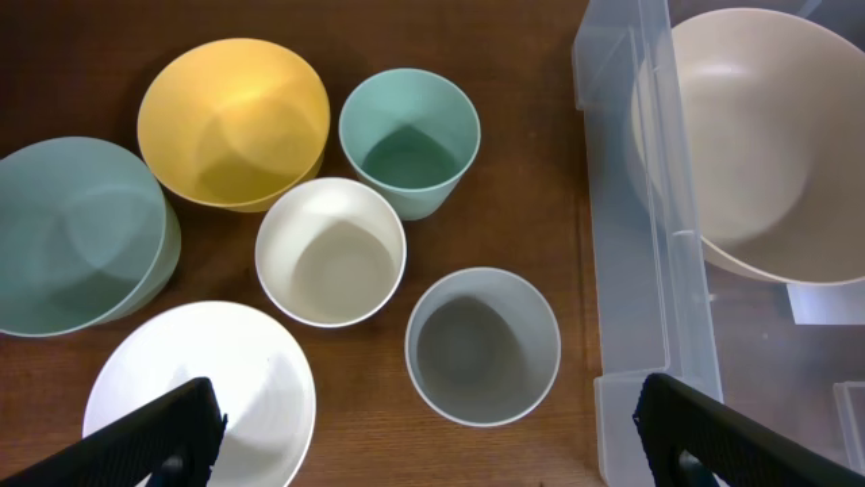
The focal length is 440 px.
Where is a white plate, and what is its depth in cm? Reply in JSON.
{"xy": [214, 338], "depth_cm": 26.8}
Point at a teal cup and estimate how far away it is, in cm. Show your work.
Position in the image: (88, 221)
Endpoints: (90, 138), (90, 325)
Size in the image = 325 − 138 = 187 px
Physical size ≈ 11.7 cm
Depth = focal length × physical size ÷ size in the image = 440 × 11.7 ÷ 187 = 27.5 cm
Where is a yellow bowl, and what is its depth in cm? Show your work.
Position in the image: (235, 108)
Endpoints: (217, 205), (250, 39)
Size in the image = √((250 − 217)² + (205 − 39)²) = 169 px
Physical size ≈ 11.4 cm
Depth = focal length × physical size ÷ size in the image = 440 × 11.4 ÷ 169 = 29.7 cm
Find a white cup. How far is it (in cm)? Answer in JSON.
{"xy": [331, 237], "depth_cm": 29.4}
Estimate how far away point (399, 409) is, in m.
0.282
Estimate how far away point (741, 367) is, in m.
0.303
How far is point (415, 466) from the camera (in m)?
0.274
